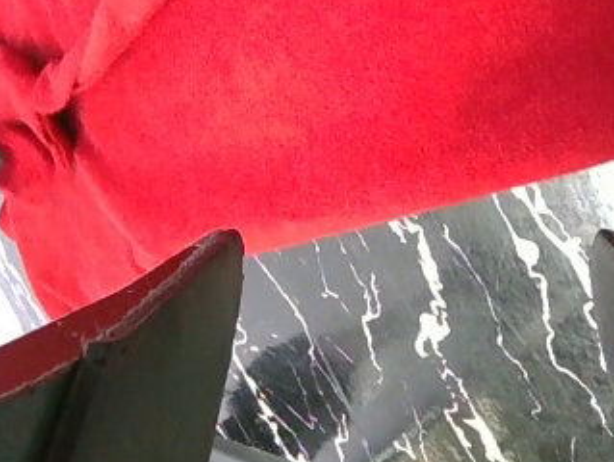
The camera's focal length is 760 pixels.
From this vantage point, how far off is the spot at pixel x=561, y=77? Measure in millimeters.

142 millimeters.

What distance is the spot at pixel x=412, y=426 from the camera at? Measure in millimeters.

266 millimeters.

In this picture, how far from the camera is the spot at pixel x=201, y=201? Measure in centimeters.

28.1 centimeters.

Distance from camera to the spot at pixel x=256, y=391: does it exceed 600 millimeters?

No.

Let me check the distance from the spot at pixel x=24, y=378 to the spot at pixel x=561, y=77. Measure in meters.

0.107 meters.

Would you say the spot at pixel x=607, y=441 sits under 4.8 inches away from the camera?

No.

